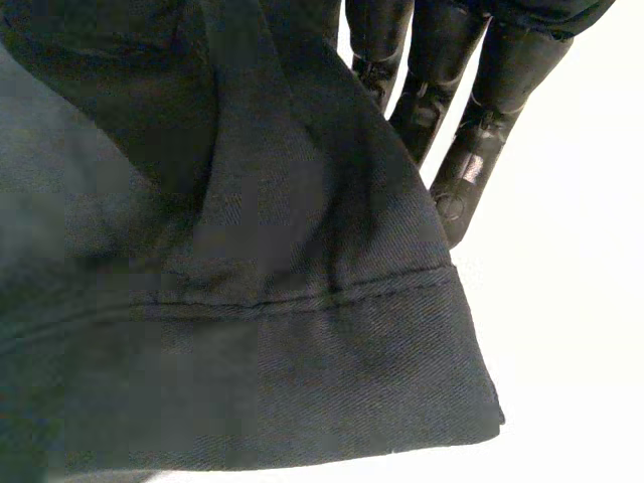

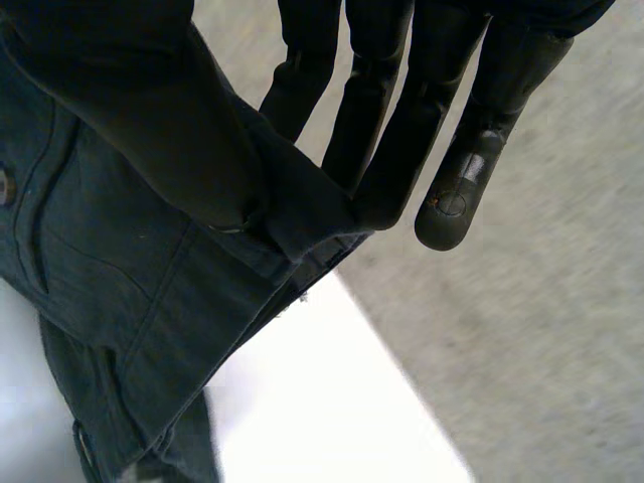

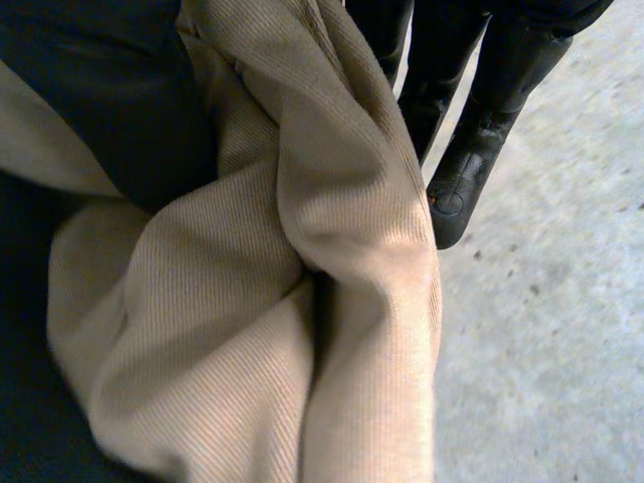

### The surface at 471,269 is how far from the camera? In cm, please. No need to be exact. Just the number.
46

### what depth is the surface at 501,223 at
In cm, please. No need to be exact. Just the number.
45

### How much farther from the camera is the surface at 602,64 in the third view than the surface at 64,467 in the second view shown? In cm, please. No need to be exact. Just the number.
15

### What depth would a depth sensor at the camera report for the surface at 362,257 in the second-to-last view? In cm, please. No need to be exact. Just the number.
74

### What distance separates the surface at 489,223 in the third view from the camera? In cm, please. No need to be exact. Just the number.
46

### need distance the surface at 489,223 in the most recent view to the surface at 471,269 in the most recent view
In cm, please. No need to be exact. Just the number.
6

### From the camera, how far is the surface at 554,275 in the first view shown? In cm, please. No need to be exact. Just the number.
56

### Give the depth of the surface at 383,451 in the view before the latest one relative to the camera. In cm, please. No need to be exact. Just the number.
55

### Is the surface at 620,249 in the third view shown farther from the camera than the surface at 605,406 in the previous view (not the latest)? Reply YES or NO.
NO

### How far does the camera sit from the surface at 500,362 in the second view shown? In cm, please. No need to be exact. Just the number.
65

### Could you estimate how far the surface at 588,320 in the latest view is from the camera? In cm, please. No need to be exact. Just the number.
44

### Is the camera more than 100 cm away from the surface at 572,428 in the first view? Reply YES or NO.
NO

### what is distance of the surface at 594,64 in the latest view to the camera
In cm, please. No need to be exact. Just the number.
43

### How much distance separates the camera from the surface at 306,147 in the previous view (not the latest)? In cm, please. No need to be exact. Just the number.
78

